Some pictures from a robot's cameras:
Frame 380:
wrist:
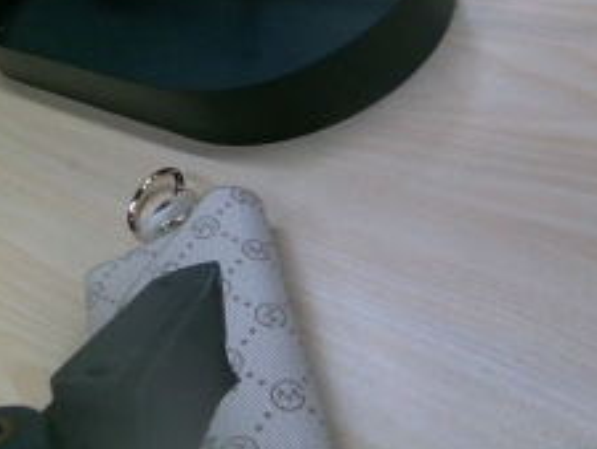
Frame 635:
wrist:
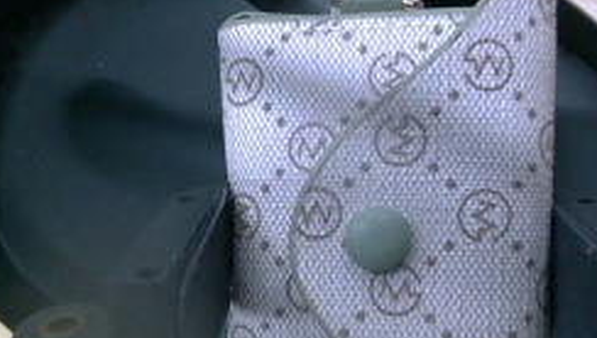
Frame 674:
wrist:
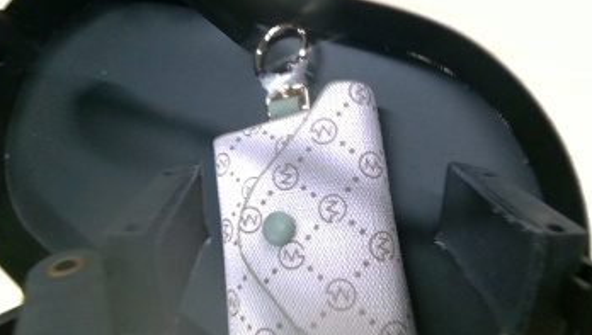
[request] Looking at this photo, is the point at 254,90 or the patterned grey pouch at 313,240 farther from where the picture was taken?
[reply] point at 254,90
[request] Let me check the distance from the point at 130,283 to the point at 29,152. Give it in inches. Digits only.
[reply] 7.8
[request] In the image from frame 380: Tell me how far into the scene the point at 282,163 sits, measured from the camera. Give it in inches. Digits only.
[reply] 8.8
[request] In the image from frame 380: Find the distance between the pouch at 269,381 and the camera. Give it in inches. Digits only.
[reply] 5.7
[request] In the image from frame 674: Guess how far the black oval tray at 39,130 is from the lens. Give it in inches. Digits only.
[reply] 8.5
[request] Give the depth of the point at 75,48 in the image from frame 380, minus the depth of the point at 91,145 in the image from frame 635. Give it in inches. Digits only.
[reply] 4.1
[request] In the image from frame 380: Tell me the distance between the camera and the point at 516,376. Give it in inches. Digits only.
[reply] 5.7
